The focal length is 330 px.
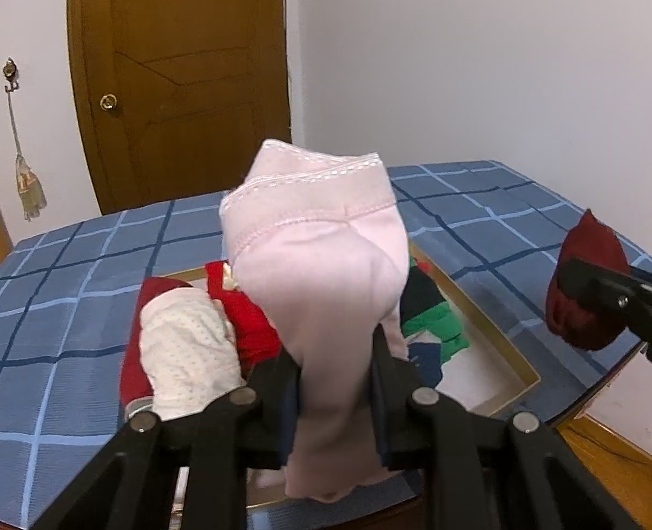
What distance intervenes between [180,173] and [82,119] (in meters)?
0.478

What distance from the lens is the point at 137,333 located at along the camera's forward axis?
23.3cm

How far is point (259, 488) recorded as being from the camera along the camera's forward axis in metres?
0.182

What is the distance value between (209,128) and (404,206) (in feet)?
3.344

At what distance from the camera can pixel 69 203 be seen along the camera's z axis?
974mm

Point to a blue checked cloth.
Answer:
[36,314]

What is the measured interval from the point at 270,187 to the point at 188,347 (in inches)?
4.73

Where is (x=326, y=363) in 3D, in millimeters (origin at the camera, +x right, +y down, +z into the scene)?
(0, 29, 96)

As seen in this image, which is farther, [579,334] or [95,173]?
[95,173]

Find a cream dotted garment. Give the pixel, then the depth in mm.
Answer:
[188, 352], 183 mm

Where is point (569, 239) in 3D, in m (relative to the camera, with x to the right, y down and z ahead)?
(0.130, -0.013, 0.143)

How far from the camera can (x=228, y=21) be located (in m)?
1.014

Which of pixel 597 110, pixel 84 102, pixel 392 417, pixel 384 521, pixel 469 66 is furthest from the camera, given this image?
pixel 84 102

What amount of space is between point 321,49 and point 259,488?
139.4cm

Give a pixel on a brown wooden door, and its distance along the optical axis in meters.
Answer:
[182, 59], 1.000 meters

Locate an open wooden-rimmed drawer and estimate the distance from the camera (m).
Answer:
(496, 341), 0.260 m

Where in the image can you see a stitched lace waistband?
[317, 198]

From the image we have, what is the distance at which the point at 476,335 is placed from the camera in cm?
28.2

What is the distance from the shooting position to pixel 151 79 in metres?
0.966

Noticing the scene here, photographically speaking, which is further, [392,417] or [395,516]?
[395,516]

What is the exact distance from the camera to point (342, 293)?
10.2 centimetres

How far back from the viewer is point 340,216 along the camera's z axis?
12.5 centimetres
